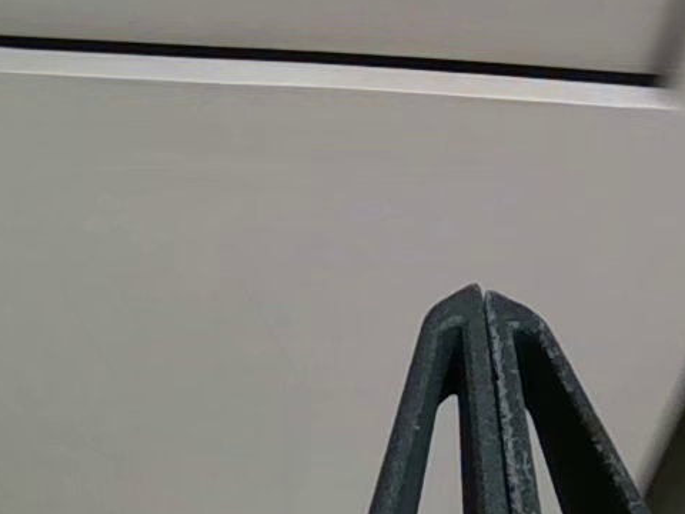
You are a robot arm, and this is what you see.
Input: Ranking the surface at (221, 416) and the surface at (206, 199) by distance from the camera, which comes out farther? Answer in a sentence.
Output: The surface at (221, 416) is the more distant one.
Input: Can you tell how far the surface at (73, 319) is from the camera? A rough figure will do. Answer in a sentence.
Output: It's 426 mm away.
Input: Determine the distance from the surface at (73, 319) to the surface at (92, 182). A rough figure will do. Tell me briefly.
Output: Around 81 mm, point to point.
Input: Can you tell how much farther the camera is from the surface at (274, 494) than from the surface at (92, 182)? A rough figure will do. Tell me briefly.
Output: Roughly 146 mm.
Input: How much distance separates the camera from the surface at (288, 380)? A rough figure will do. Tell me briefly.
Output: Looks like 454 mm.
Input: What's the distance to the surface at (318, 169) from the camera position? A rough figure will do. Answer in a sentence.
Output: Its depth is about 369 mm.
